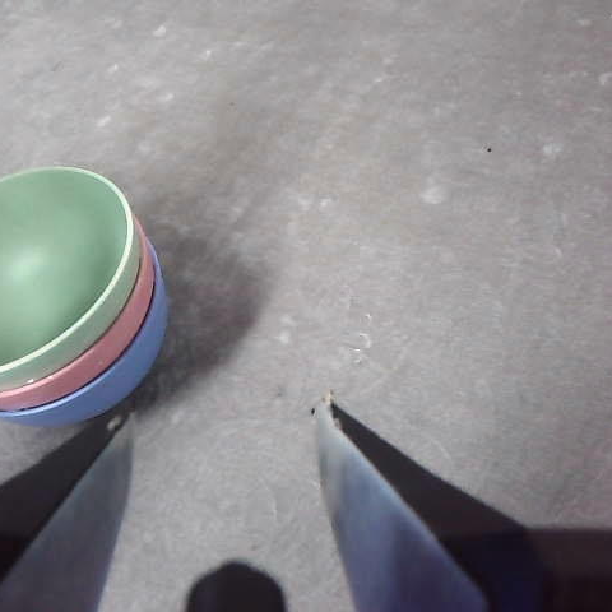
Suppose you stand behind the camera facing the same way. Which shoulder, left or right, is the blue bowl at (124, 375) closer to?
=> Left
After spinning the image half a turn, is the green bowl at (28, 264) on the right-hand side?
=> Yes
